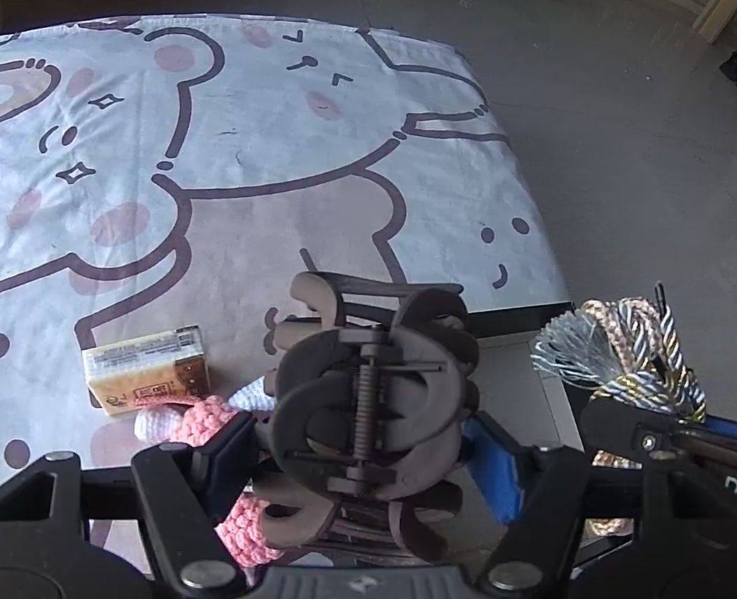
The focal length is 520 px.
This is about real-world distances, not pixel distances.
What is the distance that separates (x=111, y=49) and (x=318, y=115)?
0.836 ft

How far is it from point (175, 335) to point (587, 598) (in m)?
0.283

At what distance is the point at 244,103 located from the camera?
18.95 inches

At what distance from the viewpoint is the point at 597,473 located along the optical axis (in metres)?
0.091

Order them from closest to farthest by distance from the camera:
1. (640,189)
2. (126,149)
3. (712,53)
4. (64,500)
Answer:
1. (64,500)
2. (126,149)
3. (640,189)
4. (712,53)

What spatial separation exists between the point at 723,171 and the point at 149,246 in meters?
1.262

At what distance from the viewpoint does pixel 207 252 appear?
0.387m

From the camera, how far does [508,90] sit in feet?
3.008

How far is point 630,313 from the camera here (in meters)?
0.170

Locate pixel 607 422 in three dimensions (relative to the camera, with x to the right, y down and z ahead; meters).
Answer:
(0.083, 0.043, 0.164)

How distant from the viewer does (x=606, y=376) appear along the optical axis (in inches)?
6.75

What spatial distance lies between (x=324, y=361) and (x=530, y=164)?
0.788m

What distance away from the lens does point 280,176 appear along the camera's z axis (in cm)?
44.1

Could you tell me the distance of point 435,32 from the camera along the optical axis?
0.968 metres

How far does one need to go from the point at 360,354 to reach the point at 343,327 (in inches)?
0.47

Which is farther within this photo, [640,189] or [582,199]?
[640,189]

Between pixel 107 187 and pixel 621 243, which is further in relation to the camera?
pixel 621 243

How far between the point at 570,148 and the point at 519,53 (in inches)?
11.70

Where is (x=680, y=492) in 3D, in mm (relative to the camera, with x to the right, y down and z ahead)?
(58, 35, 78)

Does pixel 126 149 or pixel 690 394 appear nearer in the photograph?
pixel 690 394

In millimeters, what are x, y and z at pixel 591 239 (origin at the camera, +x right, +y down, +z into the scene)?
(350, -94, 761)

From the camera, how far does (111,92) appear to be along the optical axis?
1.485 ft

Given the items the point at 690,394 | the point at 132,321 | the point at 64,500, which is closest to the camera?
the point at 64,500
